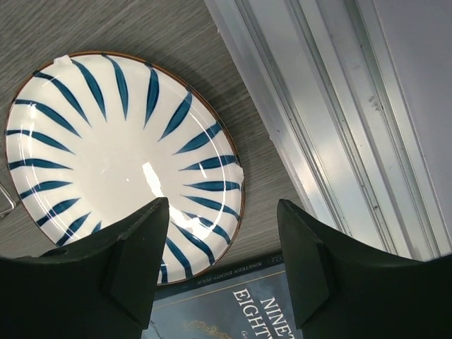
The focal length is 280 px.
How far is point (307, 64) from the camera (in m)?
0.196
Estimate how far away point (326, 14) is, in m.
0.186
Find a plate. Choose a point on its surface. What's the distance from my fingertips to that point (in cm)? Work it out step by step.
Where the fingertips would meet: at (221, 202), depth ≈ 14.9 cm
Plate: at (109, 134), depth ≈ 21.8 cm
Forward = object depth − fingertip depth = 21.8 − 14.9 = 6.9 cm
Right of the fingertips ≈ -9.0 cm
Down from the fingertips ≈ -4.5 cm
Distance = √(forward² + right² + down²) = √(6.9² + (-9.0)² + (-4.5)²) = 12.2 cm
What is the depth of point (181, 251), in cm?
25.0
